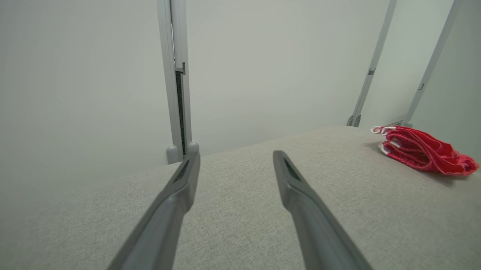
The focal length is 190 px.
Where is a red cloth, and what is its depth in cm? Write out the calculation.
Location: (410, 146)
Opposite edges: (415, 168), (431, 136)
Apparent size = sqrt((431 - 415)^2 + (168 - 136)^2) = 36 px
Real size: about 6.6 cm
Depth = focal length * real size / apparent size = 190 * 6.6 / 36 = 34.8 cm
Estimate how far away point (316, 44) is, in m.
0.745
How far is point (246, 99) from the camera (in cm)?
70.1
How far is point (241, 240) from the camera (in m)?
0.191
